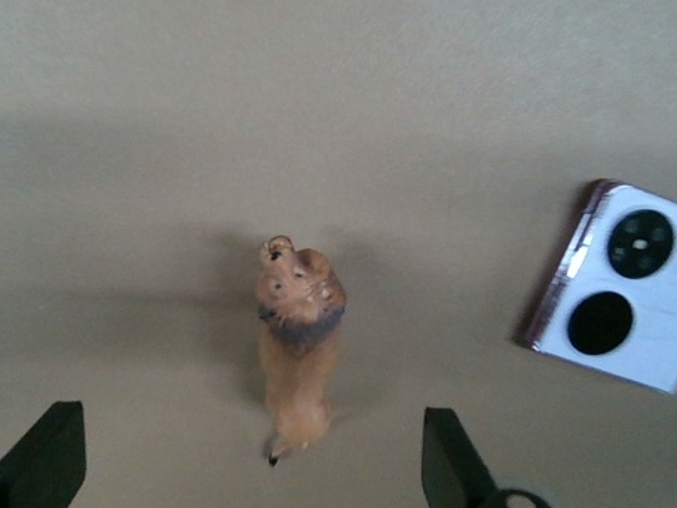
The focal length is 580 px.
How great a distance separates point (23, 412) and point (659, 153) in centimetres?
32.5

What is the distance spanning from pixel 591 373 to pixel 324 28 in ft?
0.694

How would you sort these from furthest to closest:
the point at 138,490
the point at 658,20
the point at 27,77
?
the point at 138,490, the point at 658,20, the point at 27,77

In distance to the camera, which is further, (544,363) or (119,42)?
(544,363)

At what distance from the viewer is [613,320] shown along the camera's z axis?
0.915ft

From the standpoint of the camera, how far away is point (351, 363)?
0.284m

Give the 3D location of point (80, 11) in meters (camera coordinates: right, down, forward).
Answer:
(-0.107, -0.101, 0.226)

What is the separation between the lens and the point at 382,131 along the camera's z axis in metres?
0.255

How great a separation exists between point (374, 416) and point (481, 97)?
16.1cm

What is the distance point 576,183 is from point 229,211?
6.28 inches

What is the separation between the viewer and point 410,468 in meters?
0.304

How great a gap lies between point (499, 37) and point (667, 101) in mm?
83

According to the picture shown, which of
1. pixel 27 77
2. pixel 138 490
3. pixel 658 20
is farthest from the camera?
pixel 138 490

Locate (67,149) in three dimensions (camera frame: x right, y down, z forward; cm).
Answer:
(-11.9, -4.6, 24.1)

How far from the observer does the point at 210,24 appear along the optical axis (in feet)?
0.766

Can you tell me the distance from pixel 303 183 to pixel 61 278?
12.0 cm

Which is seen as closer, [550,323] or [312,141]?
[312,141]

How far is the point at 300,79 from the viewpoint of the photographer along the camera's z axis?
24.4cm

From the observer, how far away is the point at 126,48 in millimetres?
232

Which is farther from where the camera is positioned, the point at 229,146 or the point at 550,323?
the point at 550,323

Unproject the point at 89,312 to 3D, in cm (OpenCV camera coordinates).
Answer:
(-11.7, 2.8, 26.3)

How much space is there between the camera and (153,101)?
24.0cm

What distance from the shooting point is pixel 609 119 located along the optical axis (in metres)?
0.265
